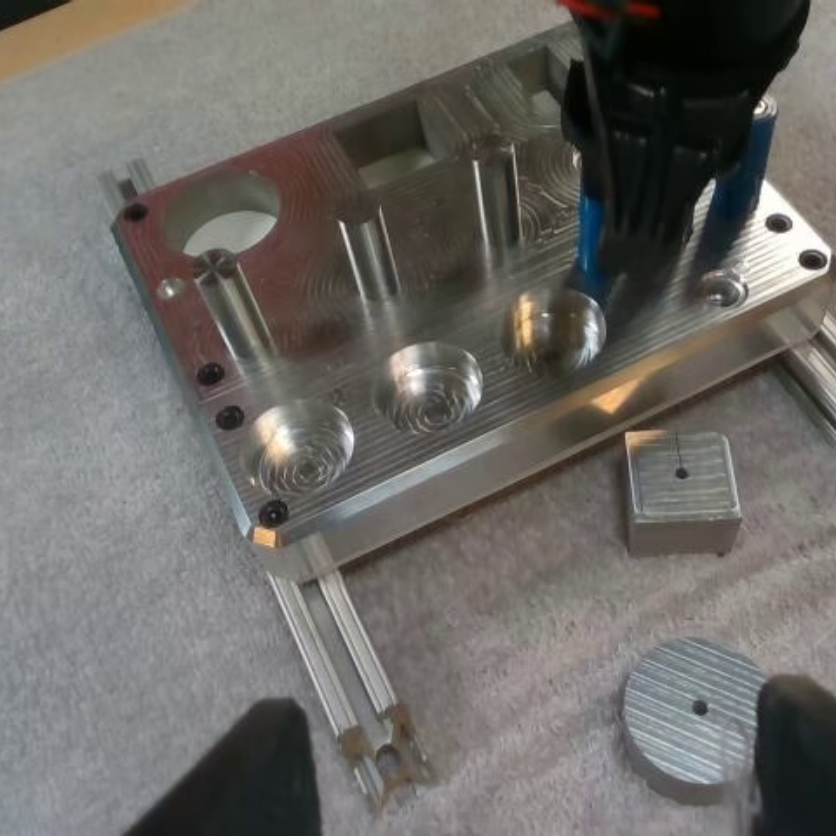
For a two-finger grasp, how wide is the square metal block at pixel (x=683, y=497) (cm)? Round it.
4 cm
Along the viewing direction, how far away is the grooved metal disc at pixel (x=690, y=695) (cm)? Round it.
35 cm
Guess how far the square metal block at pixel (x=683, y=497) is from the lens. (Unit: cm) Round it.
39 cm
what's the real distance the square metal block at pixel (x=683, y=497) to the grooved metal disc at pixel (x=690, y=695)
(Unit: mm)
75 mm
